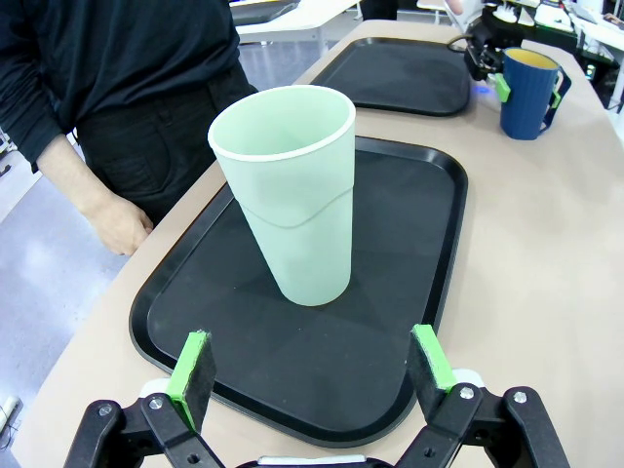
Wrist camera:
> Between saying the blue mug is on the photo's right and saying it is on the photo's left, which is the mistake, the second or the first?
The second
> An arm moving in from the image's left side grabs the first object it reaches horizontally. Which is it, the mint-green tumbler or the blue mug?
The mint-green tumbler
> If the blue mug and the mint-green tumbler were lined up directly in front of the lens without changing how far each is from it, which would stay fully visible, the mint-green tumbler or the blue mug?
The mint-green tumbler
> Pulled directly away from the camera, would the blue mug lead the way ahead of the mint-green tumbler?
Yes
